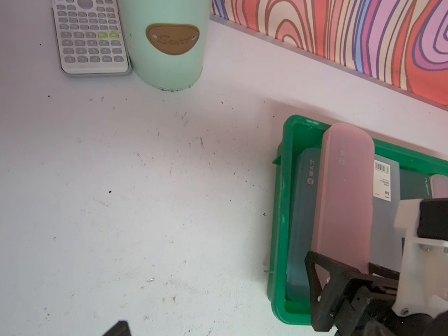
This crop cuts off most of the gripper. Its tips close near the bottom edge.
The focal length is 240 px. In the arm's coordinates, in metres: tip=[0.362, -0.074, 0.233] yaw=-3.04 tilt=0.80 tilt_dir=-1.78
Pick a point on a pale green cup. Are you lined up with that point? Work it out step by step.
Pale green cup: at (164, 17)
Going straight down, the gripper lands at: (192, 294)
Gap right in the picture ≈ -0.053 m
Gap up in the picture ≈ 0.258 m
Picture right, in the arm's axes = (cos(yaw), sin(yaw)) = (cos(-3.04), sin(-3.04)) = (-0.995, -0.101)
Picture up, in the arm's axes = (-sin(yaw), cos(yaw)) = (0.101, -0.995)
Move = gap right · picture right + gap up · picture up = -0.053 · (-0.995, -0.101) + 0.258 · (0.101, -0.995) = (0.079, -0.251) m
Goal = tip + move = (0.362, -0.074) + (0.079, -0.251) = (0.441, -0.325) m
Distance to move = √(0.079² + (-0.251)²) = 0.263 m
Lined up (within 0.02 m)? 0.263 ≥ 0.02, so no
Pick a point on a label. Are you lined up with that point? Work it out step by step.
Label: at (383, 169)
Going straight down, the gripper lands at: (192, 294)
Gap right in the picture ≈ 0.268 m
Gap up in the picture ≈ 0.165 m
Picture right, in the arm's axes = (cos(yaw), sin(yaw)) = (cos(-3.04), sin(-3.04)) = (-0.995, -0.101)
Picture up, in the arm's axes = (-sin(yaw), cos(yaw)) = (0.101, -0.995)
Move = gap right · picture right + gap up · picture up = 0.268 · (-0.995, -0.101) + 0.165 · (0.101, -0.995) = (-0.250, -0.191) m
Goal = tip + move = (0.362, -0.074) + (-0.250, -0.191) = (0.112, -0.265) m
Distance to move = √((-0.250)² + (-0.191)²) = 0.315 m
Lined up (within 0.02 m)? 0.315 ≥ 0.02, so no
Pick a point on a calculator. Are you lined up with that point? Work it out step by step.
Calculator: at (93, 53)
Going straight down, the gripper lands at: (192, 294)
Gap right in the picture ≈ -0.145 m
Gap up in the picture ≈ 0.281 m
Picture right, in the arm's axes = (cos(yaw), sin(yaw)) = (cos(-3.04), sin(-3.04)) = (-0.995, -0.101)
Picture up, in the arm's axes = (-sin(yaw), cos(yaw)) = (0.101, -0.995)
Move = gap right · picture right + gap up · picture up = -0.145 · (-0.995, -0.101) + 0.281 · (0.101, -0.995) = (0.173, -0.265) m
Goal = tip + move = (0.362, -0.074) + (0.173, -0.265) = (0.535, -0.339) m
Distance to move = √(0.173² + (-0.265)²) = 0.316 m
Lined up (within 0.02 m)? 0.316 ≥ 0.02, so no
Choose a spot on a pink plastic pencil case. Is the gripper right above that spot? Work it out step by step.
Pink plastic pencil case: at (342, 223)
Going straight down, the gripper lands at: (192, 294)
Gap right in the picture ≈ 0.167 m
Gap up in the picture ≈ 0.076 m
Picture right, in the arm's axes = (cos(yaw), sin(yaw)) = (cos(-3.04), sin(-3.04)) = (-0.995, -0.101)
Picture up, in the arm's axes = (-sin(yaw), cos(yaw)) = (0.101, -0.995)
Move = gap right · picture right + gap up · picture up = 0.167 · (-0.995, -0.101) + 0.076 · (0.101, -0.995) = (-0.158, -0.092) m
Goal = tip + move = (0.362, -0.074) + (-0.158, -0.092) = (0.204, -0.166) m
Distance to move = √((-0.158)² + (-0.092)²) = 0.183 m
Lined up (within 0.02 m)? 0.183 ≥ 0.02, so no
